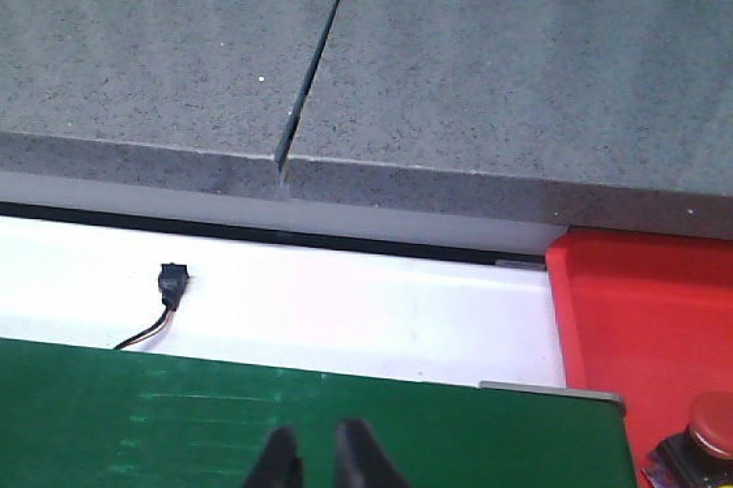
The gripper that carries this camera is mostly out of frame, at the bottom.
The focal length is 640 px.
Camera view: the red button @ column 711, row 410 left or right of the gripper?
right
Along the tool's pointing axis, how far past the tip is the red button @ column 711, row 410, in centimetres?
20.6 cm
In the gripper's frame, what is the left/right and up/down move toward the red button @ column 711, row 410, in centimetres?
right 20.8 cm, then down 10.6 cm
